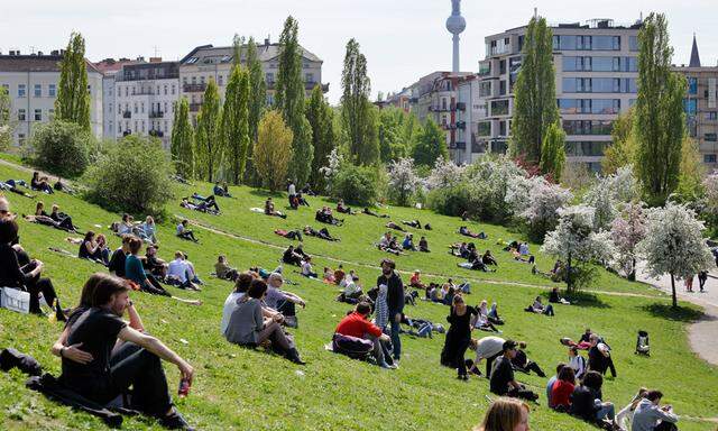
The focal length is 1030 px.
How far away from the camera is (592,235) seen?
165 ft

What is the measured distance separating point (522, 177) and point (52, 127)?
3474cm

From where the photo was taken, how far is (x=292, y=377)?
16.2 meters

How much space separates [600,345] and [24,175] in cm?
3126

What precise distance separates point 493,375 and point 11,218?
9.42m

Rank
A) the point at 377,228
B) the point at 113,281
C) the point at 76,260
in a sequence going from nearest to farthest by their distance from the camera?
the point at 113,281
the point at 76,260
the point at 377,228

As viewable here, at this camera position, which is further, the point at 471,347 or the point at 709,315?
the point at 709,315

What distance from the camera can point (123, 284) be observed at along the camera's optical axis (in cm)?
1087

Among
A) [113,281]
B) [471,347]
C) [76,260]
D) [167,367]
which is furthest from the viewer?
[76,260]

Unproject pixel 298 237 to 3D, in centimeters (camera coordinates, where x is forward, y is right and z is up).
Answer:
(5162, -299, -109)

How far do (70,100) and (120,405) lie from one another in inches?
2500

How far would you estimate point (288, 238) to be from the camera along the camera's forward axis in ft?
169

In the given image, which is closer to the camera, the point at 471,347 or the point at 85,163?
the point at 471,347

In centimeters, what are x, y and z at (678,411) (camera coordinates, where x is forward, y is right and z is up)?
(2602, 802, -492)

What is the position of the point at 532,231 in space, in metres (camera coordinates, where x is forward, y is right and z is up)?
(67.94, 11.38, -1.07)

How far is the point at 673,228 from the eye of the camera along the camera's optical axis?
159ft

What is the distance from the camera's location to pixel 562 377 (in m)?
20.2

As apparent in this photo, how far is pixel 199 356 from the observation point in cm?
1609

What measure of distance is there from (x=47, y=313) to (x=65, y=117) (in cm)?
5825

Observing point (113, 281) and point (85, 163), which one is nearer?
point (113, 281)

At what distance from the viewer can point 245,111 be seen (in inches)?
2965

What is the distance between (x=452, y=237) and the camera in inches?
2491

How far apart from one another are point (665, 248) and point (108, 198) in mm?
25676
